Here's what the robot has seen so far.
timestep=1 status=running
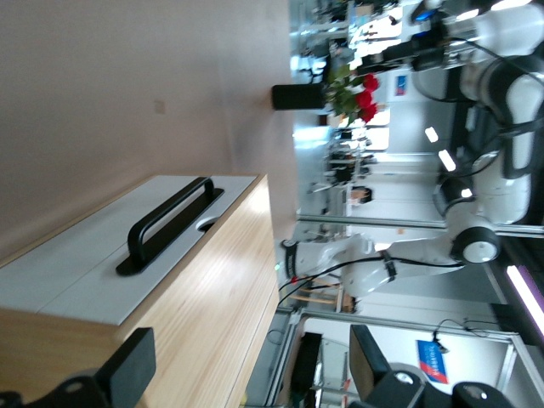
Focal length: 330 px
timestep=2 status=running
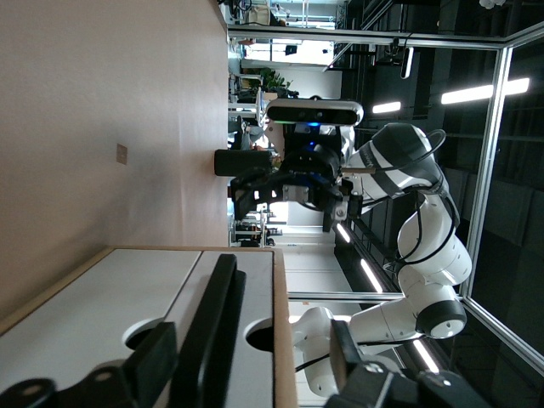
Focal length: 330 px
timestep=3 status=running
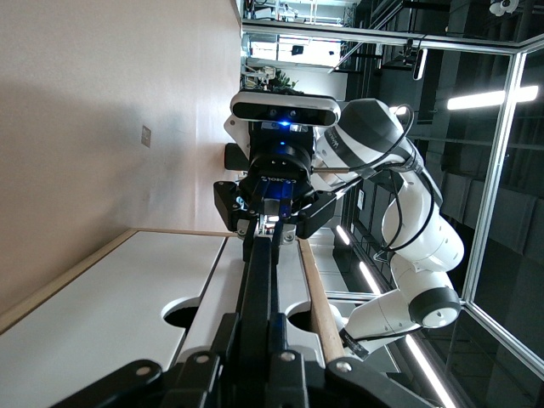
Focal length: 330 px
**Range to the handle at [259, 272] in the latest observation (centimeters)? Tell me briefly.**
About 20.2 cm from the camera.

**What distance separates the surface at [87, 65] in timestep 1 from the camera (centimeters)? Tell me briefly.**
Looks like 43.5 cm.

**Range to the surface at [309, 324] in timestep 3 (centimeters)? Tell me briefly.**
Around 23.0 cm.

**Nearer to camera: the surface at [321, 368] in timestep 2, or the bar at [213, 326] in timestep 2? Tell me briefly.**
Pretty sure it's the bar at [213, 326] in timestep 2.

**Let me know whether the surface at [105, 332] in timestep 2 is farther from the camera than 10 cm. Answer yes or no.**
yes

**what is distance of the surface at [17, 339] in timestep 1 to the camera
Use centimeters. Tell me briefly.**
It's 27.0 cm away.

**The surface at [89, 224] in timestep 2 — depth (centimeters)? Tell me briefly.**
Roughly 35.1 cm.

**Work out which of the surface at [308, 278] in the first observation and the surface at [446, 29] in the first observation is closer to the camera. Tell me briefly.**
The surface at [446, 29] in the first observation, by the look of it.

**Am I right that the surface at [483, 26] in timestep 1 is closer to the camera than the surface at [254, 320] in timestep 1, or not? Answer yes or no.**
no

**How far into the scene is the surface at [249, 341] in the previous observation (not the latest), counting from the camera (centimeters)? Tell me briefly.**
Estimated at 23.6 cm.

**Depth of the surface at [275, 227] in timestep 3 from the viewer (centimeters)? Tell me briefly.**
Roughly 27.8 cm.

